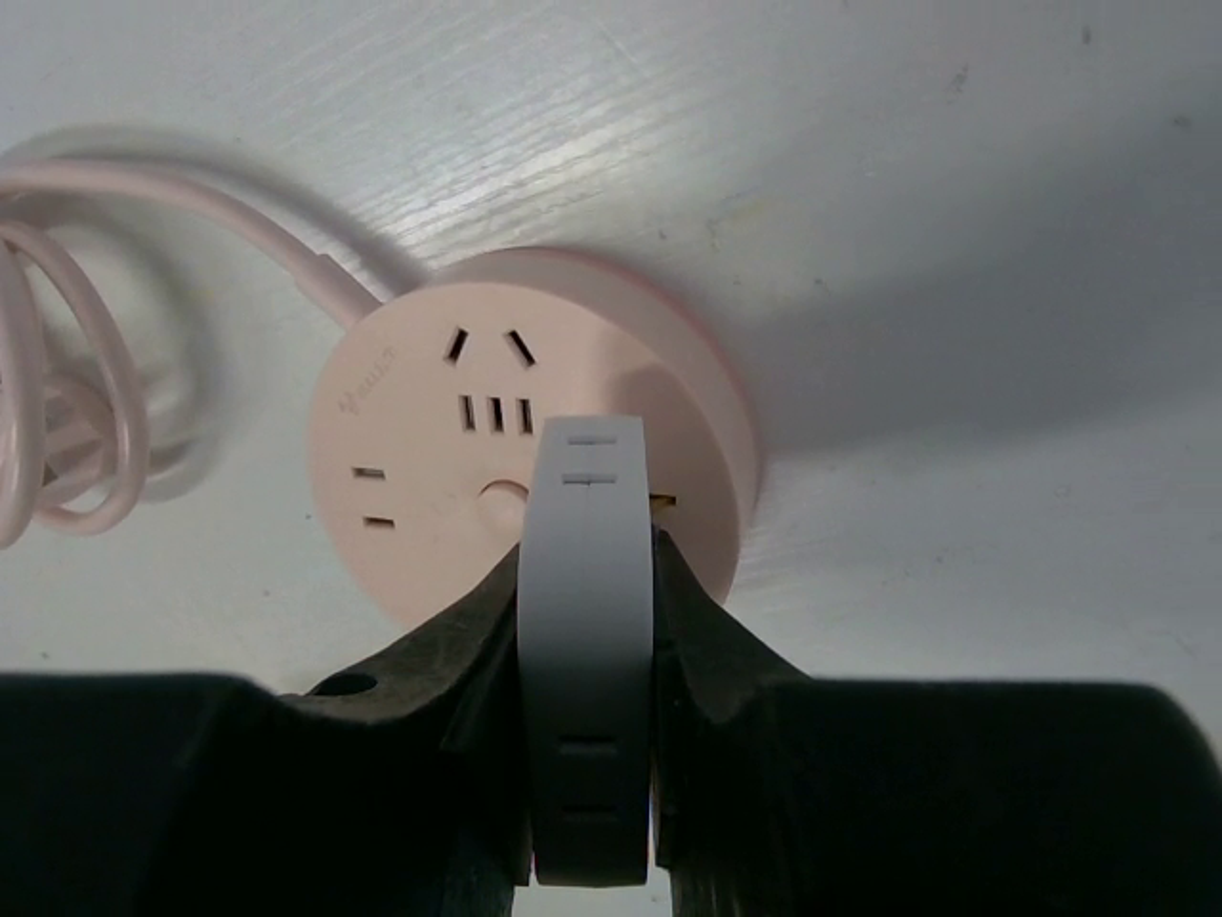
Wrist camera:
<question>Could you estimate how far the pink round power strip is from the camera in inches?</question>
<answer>6 inches</answer>
